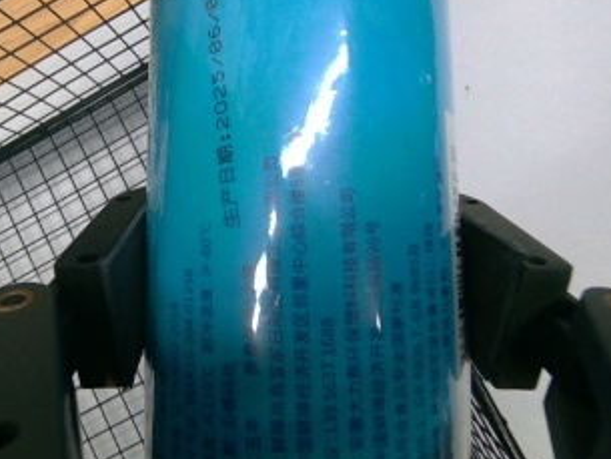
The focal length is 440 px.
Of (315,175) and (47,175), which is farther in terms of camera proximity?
(47,175)

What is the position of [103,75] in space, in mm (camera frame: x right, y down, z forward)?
(-108, -82, 221)

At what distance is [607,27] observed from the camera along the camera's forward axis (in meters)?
0.230

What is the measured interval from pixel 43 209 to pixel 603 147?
0.288 m

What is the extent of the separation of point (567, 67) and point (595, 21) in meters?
0.027

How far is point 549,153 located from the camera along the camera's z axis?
22.5 centimetres

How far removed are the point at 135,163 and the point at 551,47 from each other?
0.723 ft

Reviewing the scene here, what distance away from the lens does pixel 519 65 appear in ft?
0.744

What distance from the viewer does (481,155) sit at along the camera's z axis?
0.735 feet

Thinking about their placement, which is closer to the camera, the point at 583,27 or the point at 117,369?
the point at 117,369

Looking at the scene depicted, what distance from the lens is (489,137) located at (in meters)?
0.225

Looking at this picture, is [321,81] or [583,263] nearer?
[321,81]

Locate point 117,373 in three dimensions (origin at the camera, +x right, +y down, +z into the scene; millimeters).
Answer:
(-35, 27, 78)

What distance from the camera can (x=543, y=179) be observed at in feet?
0.737

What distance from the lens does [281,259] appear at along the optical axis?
6.5cm

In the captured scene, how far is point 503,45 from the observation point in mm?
227

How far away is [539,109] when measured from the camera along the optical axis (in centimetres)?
22.6

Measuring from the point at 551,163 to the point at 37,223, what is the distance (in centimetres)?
26.7

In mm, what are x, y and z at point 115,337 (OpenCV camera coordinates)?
(-34, 19, 74)

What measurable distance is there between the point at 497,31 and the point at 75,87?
0.220 metres
